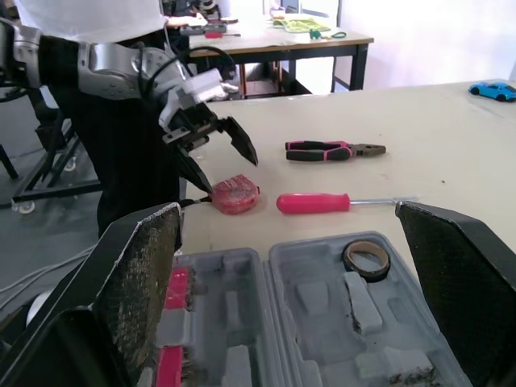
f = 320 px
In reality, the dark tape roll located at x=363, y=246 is 4 centimetres wide.
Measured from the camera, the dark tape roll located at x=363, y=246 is 30 centimetres away.
